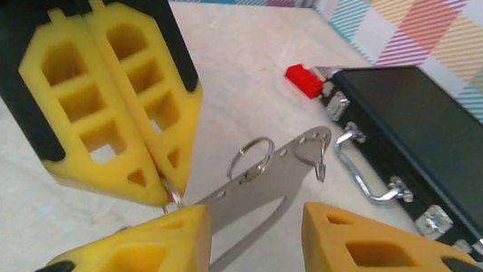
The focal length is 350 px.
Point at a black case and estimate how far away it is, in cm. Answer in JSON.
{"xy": [425, 141], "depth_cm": 45.2}
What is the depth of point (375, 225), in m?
0.07
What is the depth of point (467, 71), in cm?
59.8
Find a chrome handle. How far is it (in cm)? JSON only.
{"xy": [397, 188], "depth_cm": 42.4}
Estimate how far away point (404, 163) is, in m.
0.42
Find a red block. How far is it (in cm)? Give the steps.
Pixel: (305, 80)
Edges: (290, 66), (320, 93)
Apparent span = sqrt((320 - 290)^2 + (93 - 66)^2) = 40 px
Actual span ≈ 6.7 cm
Distance from the camera = focal length * actual span / apparent span = 350 * 6.7 / 40 = 58.6 cm
